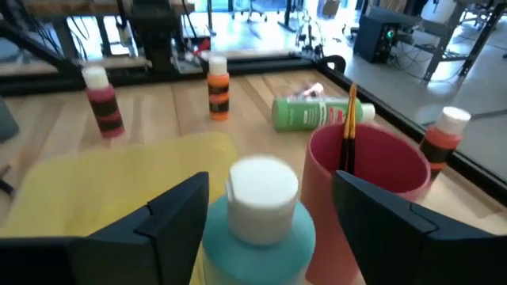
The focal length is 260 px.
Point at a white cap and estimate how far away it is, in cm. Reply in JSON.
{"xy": [257, 214], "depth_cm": 8.5}
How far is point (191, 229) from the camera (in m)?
0.082
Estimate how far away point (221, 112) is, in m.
0.418
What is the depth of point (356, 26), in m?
3.952
